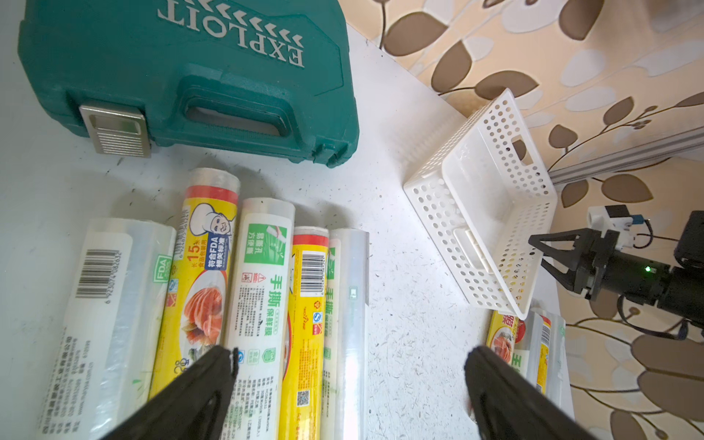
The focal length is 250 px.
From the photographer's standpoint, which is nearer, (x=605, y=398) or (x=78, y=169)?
(x=78, y=169)

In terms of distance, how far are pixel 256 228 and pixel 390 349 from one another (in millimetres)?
227

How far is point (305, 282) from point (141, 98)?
17.8 cm

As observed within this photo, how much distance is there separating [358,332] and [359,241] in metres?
0.085

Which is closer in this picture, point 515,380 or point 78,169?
point 515,380

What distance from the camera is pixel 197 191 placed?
0.193 meters

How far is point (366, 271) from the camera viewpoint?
263 millimetres

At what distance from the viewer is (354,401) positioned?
229 mm

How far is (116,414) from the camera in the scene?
5.64 inches

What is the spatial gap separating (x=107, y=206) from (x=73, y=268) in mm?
45

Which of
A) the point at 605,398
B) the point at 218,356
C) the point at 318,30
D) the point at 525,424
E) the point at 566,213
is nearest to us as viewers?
the point at 525,424

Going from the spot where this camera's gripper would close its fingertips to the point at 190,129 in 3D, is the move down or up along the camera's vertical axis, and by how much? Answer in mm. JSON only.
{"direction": "up", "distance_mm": 117}

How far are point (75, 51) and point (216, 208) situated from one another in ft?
0.387

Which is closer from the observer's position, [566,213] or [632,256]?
[632,256]

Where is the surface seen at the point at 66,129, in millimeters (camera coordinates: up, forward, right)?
(63, 184, -213)

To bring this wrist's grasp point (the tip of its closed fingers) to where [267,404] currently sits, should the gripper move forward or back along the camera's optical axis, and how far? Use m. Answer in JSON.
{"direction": "forward", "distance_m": 0.090}

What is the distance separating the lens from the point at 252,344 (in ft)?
0.612

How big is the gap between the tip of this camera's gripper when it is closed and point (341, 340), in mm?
154

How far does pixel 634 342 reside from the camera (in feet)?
1.905

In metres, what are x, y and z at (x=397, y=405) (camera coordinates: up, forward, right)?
(-0.218, 0.306, 0.058)

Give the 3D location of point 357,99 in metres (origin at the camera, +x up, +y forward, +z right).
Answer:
(0.167, 0.366, 0.010)

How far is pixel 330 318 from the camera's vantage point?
0.244 meters

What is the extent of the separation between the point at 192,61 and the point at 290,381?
255 millimetres

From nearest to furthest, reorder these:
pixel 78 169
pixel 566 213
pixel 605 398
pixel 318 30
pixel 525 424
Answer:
pixel 525 424
pixel 78 169
pixel 318 30
pixel 605 398
pixel 566 213

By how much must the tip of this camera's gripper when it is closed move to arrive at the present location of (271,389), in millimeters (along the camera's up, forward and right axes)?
(-72, 93, -62)

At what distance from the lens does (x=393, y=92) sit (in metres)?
0.415

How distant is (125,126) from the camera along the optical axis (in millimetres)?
170
